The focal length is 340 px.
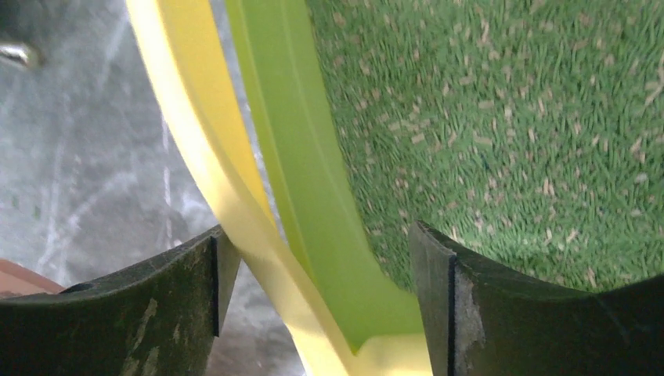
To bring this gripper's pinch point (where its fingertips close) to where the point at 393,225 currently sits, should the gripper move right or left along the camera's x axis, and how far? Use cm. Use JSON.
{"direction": "right", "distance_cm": 3.9}

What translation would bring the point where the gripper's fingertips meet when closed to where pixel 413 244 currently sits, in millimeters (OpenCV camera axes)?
(37, 5, -11)

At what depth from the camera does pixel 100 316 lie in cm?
6.2

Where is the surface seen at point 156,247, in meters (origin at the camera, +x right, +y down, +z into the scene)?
(-0.155, 0.052, 0.289)

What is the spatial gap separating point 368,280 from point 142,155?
0.216m

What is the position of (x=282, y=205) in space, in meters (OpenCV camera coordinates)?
(-0.030, 0.010, 0.184)

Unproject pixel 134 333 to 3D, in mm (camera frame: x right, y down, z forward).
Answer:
(-43, 31, 72)

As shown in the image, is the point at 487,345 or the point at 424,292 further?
the point at 424,292

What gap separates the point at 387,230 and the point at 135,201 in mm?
222

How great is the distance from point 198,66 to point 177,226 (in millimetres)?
201

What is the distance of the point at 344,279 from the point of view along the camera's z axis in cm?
19.6

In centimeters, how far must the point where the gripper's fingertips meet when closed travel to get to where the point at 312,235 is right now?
4.4

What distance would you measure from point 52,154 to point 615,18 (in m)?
0.431

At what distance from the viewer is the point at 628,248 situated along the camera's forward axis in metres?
0.167

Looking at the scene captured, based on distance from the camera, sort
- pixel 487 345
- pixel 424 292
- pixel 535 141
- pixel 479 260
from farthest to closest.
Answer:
pixel 535 141 → pixel 424 292 → pixel 479 260 → pixel 487 345

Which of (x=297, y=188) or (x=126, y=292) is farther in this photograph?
(x=297, y=188)

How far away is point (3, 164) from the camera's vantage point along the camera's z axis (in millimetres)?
337

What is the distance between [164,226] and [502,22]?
282 mm

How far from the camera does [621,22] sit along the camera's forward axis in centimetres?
16.0

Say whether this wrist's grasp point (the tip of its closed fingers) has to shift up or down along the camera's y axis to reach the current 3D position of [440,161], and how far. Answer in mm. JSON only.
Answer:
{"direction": "up", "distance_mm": 32}

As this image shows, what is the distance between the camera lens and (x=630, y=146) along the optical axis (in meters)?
0.163

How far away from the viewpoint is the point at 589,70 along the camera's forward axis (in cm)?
16.4

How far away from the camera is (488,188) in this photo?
183mm

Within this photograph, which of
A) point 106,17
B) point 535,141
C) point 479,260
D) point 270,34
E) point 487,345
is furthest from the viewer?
point 106,17

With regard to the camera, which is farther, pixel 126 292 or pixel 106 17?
pixel 106 17

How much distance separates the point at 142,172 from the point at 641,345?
319mm

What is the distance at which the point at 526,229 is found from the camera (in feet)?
0.591
